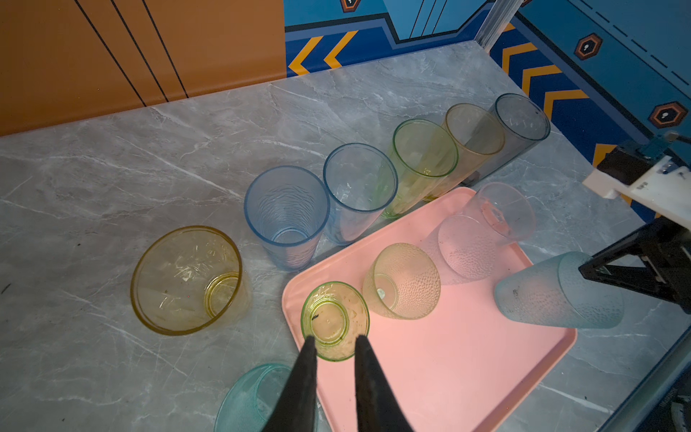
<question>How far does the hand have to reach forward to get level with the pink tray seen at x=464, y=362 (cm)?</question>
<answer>14.6</answer>
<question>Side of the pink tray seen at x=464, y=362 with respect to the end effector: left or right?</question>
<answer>right</answer>
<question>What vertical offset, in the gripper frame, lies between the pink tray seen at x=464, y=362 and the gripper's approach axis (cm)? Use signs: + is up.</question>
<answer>-23.4</answer>
